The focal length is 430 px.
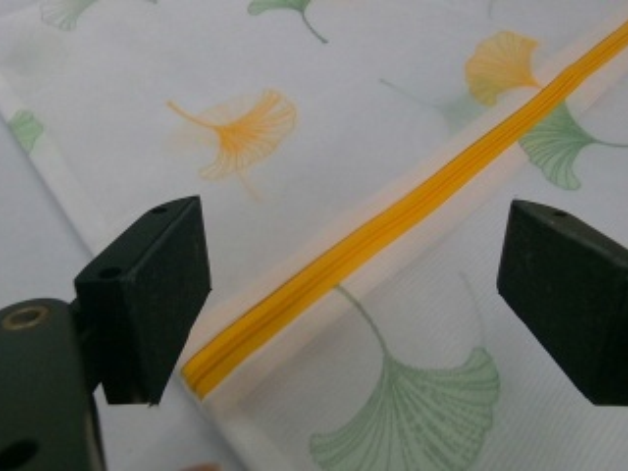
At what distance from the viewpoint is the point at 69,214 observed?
170 millimetres

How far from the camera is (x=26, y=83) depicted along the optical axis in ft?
0.700

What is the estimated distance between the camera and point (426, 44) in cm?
21.1

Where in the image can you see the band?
[418,201]

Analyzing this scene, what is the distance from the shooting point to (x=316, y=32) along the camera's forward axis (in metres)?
0.220

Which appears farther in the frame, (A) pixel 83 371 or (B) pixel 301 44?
(B) pixel 301 44

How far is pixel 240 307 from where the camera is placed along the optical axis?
146mm

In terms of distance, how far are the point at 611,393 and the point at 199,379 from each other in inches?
4.24

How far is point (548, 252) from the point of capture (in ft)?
0.278

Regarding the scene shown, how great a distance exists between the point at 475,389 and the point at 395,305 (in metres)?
0.036

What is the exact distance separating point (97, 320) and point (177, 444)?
70 mm

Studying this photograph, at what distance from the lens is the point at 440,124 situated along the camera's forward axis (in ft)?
0.605

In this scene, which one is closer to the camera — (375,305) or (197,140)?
(375,305)

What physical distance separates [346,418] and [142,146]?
14.1cm

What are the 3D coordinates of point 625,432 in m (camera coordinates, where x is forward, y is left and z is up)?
(0.120, -0.090, -0.057)

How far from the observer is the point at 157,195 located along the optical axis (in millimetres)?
173

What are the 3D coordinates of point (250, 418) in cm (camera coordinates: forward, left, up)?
(12.7, 1.9, -5.4)

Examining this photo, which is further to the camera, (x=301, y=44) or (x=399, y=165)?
(x=301, y=44)
